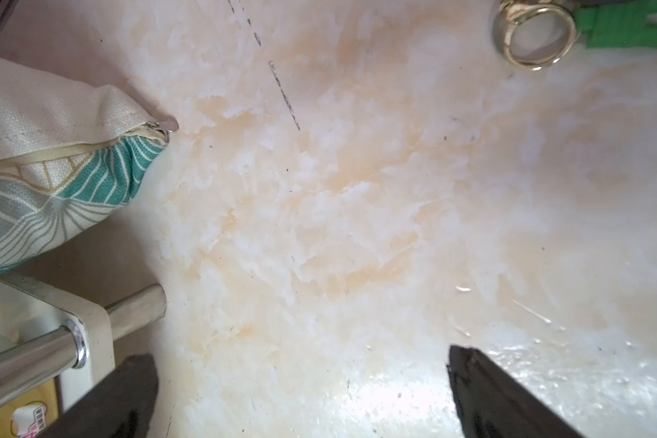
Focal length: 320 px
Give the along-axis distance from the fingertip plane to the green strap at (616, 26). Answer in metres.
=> 0.064 metres
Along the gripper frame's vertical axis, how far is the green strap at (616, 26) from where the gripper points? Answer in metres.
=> 0.087 metres up
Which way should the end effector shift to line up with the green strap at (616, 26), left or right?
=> right
